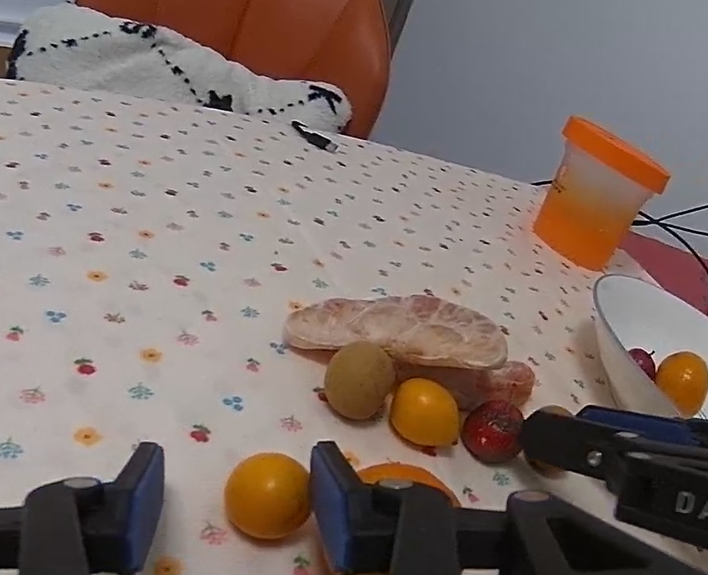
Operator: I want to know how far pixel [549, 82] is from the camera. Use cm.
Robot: 132.1cm.
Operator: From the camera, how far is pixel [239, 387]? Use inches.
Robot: 8.6in.
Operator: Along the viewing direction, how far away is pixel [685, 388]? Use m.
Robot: 0.309m.
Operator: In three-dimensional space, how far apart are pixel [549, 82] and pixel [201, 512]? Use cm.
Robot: 136.4cm.
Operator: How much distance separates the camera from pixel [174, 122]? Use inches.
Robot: 16.8in.
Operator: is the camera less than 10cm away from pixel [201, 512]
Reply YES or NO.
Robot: NO.
